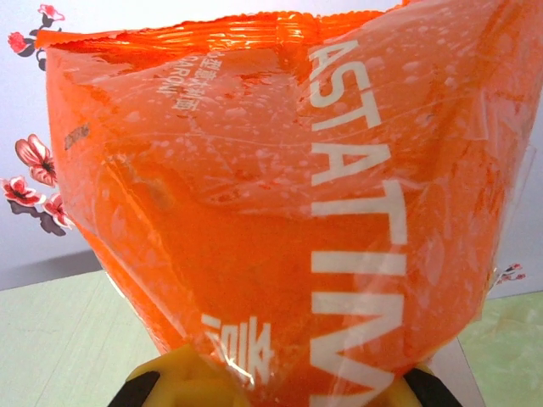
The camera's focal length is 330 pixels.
The range offset of the point at 102,275 beyond the point at 25,365 is 5.2 centimeters.
From the lens, the point at 515,205 is about 39.1 centimeters away.
The point at 102,275 and the point at 25,365 sit about 8.3 centimeters from each other.
